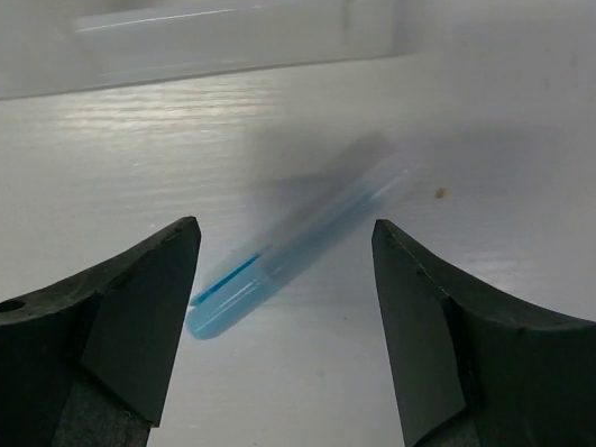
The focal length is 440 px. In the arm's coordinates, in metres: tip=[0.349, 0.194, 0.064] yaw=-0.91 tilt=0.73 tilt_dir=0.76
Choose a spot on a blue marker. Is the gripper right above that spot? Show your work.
Blue marker: at (291, 246)
Going straight down, the gripper lands at: (297, 202)
Error right in the picture ≈ -0.003 m
Error up in the picture ≈ -0.020 m
Picture right, in the arm's axes = (cos(yaw), sin(yaw)) = (cos(-0.91), sin(-0.91)) = (0.614, -0.790)
Picture up, in the arm's axes = (-sin(yaw), cos(yaw)) = (0.790, 0.614)
Move = error right * picture right + error up * picture up = -0.003 * (0.614, -0.790) + (-0.020) * (0.790, 0.614) = (-0.018, -0.010) m
New position = tip + move = (0.349, 0.194) + (-0.018, -0.010) = (0.331, 0.184) m
Distance to move = sqrt((-0.018)^2 + (-0.010)^2) = 0.021 m
Lined up (within 0.02 m)? 0.021 >= 0.02, so no
